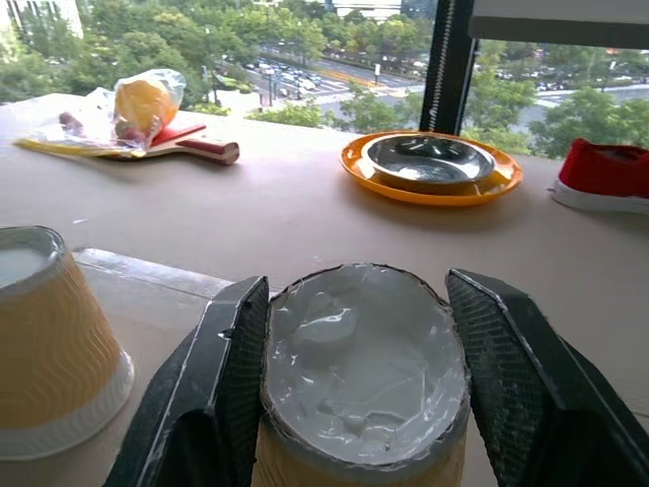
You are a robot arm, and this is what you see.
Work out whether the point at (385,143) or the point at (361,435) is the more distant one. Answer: My answer is the point at (385,143).
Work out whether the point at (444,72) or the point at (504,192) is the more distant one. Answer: My answer is the point at (444,72).
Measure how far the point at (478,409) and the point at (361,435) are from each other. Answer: I get 1.0 in.
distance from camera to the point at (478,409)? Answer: 3.3 in.
